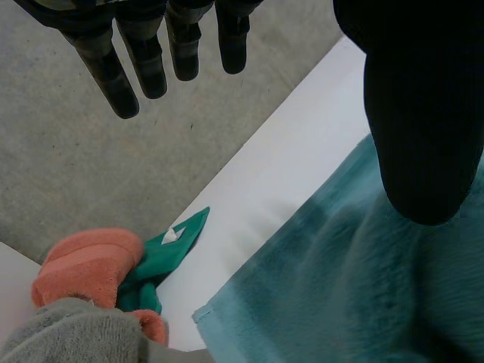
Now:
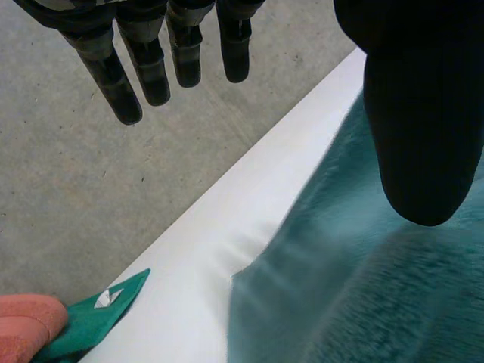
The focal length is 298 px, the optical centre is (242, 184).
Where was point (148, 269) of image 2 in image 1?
[208, 207]
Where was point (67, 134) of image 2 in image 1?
hidden
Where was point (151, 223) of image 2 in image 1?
[202, 169]
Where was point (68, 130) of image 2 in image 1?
hidden
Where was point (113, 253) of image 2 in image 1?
[169, 198]
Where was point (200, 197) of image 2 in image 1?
[246, 142]
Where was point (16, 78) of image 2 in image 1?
hidden
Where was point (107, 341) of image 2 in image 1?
[184, 265]
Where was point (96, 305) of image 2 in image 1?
[163, 242]
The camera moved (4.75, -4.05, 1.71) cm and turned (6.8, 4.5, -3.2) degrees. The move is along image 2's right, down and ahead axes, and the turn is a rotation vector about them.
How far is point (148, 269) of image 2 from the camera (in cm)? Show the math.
Match in image 1: (208, 207)
Lens distortion: small
With the camera's turn undone = (208, 207) rotated by (-6.8, -4.5, 3.2) degrees = (181, 241)
Shift in x = 181 − 148 = 33 px
Pixels from centre = 181 − 242 = -61 px
Depth = (focal length × move right − pixels from centre × move ahead) / shift = (298 × 4.75 − (-61) × 1.71) / 33 = (1415.5 − (-104.31)) / 33 = 1519.81 / 33 = 46.1 cm
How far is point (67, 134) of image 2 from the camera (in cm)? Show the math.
Match in image 1: hidden, so can't triangulate
Depth ≈ 49.1 cm
